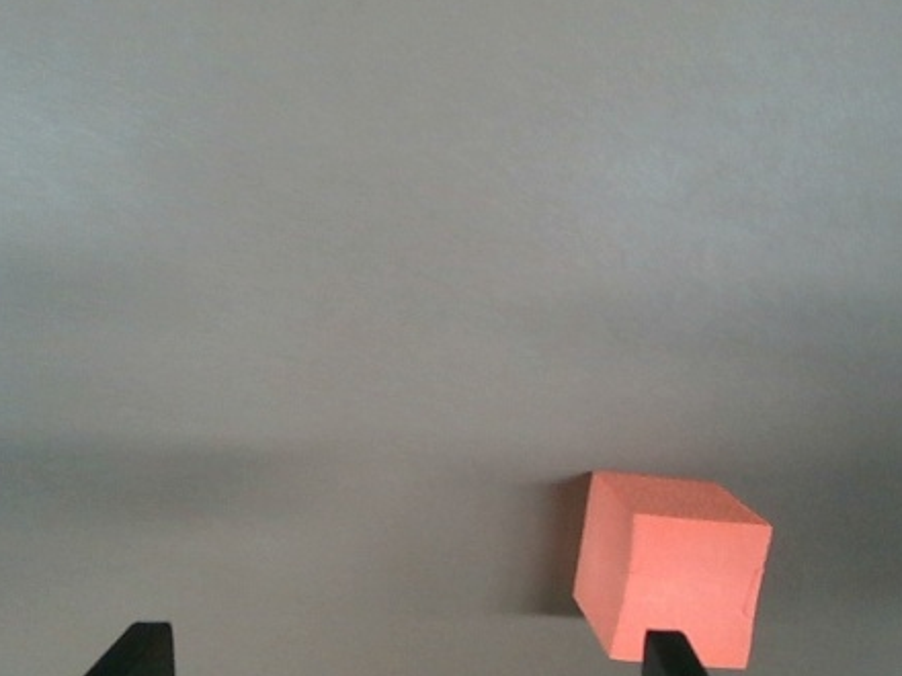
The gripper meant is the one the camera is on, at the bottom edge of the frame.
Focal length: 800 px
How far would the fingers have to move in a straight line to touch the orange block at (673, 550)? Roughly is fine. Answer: approx. 17 centimetres
